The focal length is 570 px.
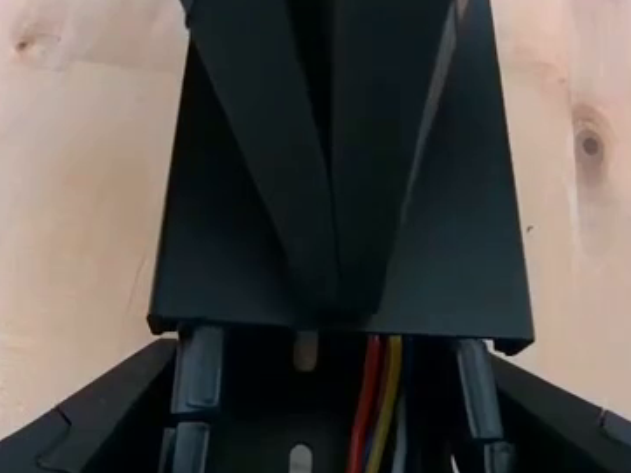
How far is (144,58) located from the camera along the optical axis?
15.1 centimetres

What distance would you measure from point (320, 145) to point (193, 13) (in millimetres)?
21

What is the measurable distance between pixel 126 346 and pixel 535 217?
99mm

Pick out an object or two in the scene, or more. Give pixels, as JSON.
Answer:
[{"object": "cables", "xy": [380, 431]}]

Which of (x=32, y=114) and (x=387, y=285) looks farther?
(x=32, y=114)

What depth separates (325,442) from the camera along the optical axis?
0.100 meters

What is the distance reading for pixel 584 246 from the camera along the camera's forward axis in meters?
0.137

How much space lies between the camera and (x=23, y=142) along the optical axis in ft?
0.444

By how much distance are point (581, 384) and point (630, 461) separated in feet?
0.200

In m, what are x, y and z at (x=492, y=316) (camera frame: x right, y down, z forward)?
(0.026, 0.012, 0.085)

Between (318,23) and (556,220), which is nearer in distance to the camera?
(318,23)

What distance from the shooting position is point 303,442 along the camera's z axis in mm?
99

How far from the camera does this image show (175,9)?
16.0 cm

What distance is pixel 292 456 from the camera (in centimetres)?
9.7

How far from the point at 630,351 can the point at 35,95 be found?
0.154 m

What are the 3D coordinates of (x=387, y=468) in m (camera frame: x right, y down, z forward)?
(0.012, 0.040, 0.097)

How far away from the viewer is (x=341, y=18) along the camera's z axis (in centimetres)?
6.3

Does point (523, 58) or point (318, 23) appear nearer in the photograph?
point (318, 23)
